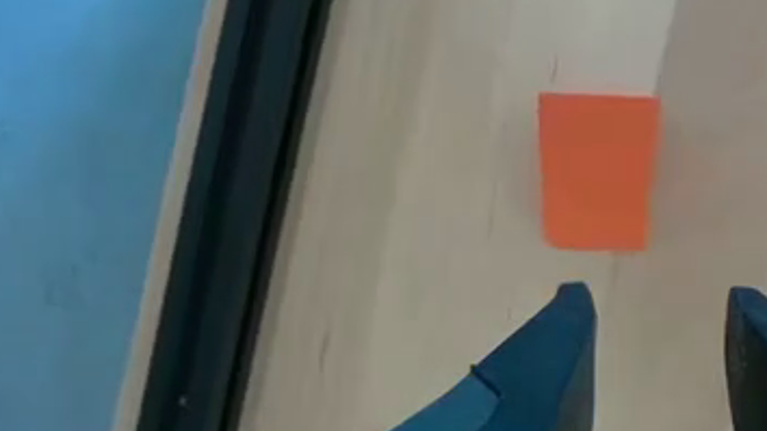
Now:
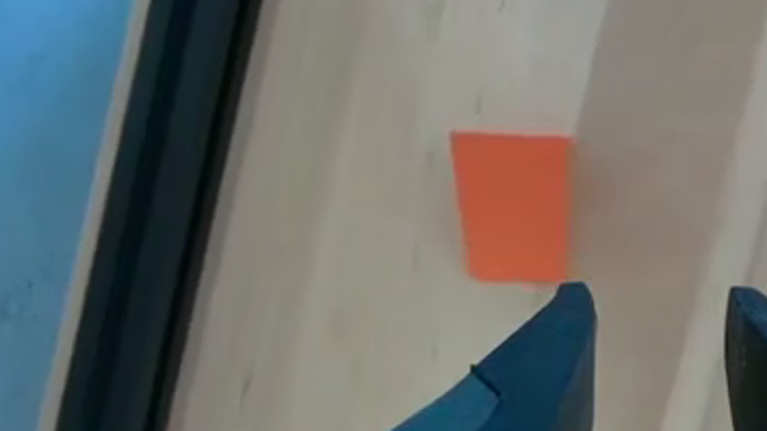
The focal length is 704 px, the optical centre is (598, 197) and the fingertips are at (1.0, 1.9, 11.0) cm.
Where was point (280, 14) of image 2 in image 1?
out of view
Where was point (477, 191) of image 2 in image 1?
[560, 154]
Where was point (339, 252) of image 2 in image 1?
[417, 218]
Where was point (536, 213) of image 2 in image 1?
[619, 177]
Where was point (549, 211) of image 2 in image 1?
[632, 175]
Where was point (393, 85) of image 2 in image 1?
[471, 50]
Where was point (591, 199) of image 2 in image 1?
[671, 167]
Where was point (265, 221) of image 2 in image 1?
[344, 189]
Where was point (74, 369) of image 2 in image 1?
[157, 354]
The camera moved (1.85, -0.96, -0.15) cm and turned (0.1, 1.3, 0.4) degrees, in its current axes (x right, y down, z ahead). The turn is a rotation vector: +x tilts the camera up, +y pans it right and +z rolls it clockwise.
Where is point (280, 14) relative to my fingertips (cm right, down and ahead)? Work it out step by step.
In image 1: out of view, so can't triangulate
Depth by eye ≈ 21.5 cm
Right of the camera = (x - centre x) · depth / focal length = (280 - 598) · 21.5 / 704 = -9.7 cm
Down from the camera = (y - centre y) · depth / focal length = (14 - 197) · 21.5 / 704 = -5.6 cm
From the fingertips = (right, down, depth) - fingertips = (-9.7, -5.6, 21.5) - (1.0, 1.9, 11.0) = (-10.7, -7.5, 10.5) cm
Would closing now pinch that exact spot? no
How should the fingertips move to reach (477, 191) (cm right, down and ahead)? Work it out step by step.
In image 1: (560, 154)
Lens distortion: small
With the camera's turn undone = (560, 154) rotated by (-0.1, -1.3, -0.4) degrees = (544, 155)
Shift in x = 544 - 477 = 67 px
Pixels from centre = 544 - 598 = -54 px
Depth = (focal length · move right - pixels from centre · move ahead) / shift = (704 · 1.85 - (-54) · (-0.15)) / 67 = (1302.4 - 8.1) / 67 = 1294.3 / 67 = 19.3 cm
Right of the camera = (x - centre x) · depth / focal length = (477 - 598) · 19.3 / 704 = -3.3 cm
Down from the camera = (y - centre y) · depth / focal length = (191 - 197) · 19.3 / 704 = -0.2 cm
From the fingertips = (right, down, depth) - fingertips = (-3.3, -0.2, 19.3) - (1.0, 1.9, 11.0) = (-4.3, -2.1, 8.3) cm
Would closing now pinch that exact spot? no
